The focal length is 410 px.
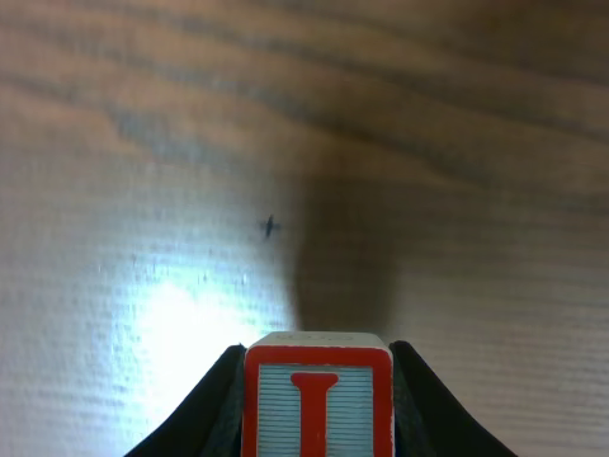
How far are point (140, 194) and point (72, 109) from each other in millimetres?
31

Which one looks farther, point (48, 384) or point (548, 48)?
point (48, 384)

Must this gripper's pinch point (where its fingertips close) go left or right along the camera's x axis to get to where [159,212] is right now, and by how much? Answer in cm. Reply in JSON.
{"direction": "left", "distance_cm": 4.5}

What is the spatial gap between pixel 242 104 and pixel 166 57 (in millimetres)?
25

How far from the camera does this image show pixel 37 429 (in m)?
0.139

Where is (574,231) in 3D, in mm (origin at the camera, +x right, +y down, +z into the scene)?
(81, 1, 122)

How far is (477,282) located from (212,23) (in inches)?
4.28

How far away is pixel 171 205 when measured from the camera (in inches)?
4.87

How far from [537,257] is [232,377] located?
0.098m

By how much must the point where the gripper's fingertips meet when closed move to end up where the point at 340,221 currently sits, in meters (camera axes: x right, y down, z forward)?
(0.010, -0.036, 0.028)

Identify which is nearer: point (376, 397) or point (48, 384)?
point (376, 397)

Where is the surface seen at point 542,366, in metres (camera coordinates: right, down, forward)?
(0.076, 0.044, 0.130)

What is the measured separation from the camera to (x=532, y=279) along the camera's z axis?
125mm

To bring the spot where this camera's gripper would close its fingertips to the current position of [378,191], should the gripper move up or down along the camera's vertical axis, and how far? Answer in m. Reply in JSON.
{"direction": "up", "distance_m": 0.045}

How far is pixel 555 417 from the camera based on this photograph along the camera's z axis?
13.3cm

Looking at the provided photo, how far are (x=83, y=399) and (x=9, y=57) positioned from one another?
10.7 centimetres

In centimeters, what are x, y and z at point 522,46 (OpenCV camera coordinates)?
(6.1, -5.1, 11.3)

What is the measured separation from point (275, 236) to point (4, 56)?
9.3 centimetres

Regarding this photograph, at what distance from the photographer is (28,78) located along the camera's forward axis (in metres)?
0.118

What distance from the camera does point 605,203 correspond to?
0.120 metres

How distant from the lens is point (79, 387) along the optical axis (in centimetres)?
13.6

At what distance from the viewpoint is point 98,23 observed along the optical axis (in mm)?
115

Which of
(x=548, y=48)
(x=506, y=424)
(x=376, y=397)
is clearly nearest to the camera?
(x=376, y=397)

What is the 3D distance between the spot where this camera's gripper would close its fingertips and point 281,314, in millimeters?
36

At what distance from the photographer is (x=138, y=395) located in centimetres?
13.5

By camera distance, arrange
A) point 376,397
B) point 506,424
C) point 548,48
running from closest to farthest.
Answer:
1. point 376,397
2. point 548,48
3. point 506,424
